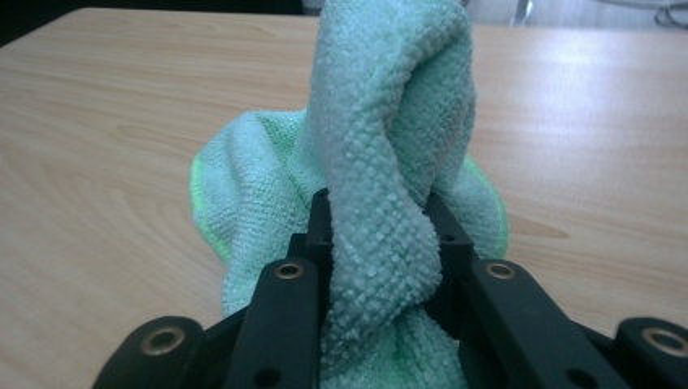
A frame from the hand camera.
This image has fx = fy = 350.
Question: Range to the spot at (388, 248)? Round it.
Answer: approximately 7 cm

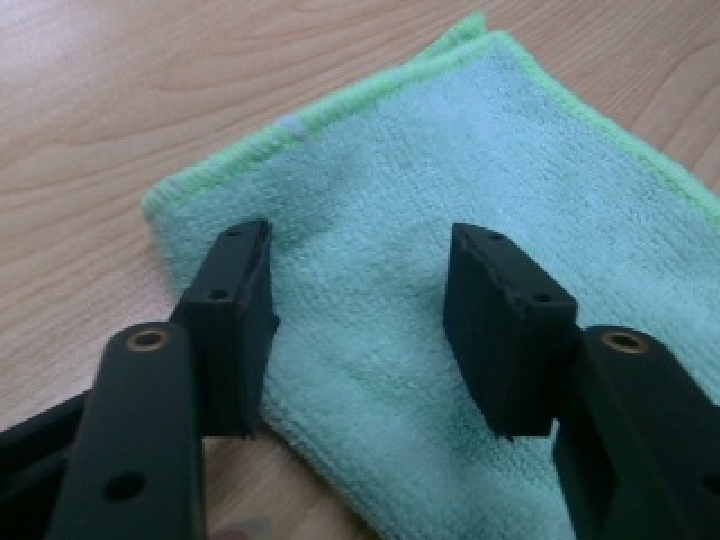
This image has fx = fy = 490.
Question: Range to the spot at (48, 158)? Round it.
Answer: approximately 12 cm

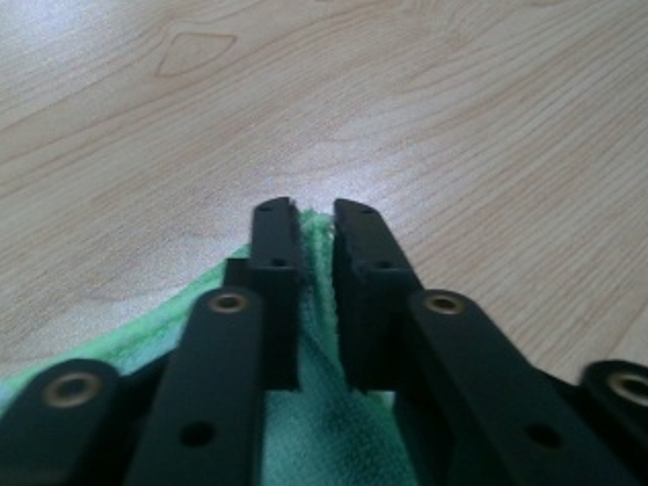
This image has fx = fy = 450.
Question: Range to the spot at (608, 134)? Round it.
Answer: approximately 17 cm

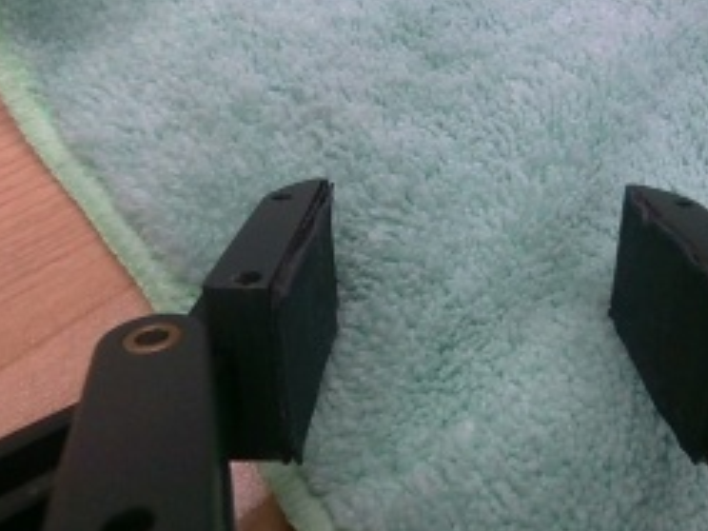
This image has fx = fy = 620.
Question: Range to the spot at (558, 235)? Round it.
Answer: approximately 10 cm

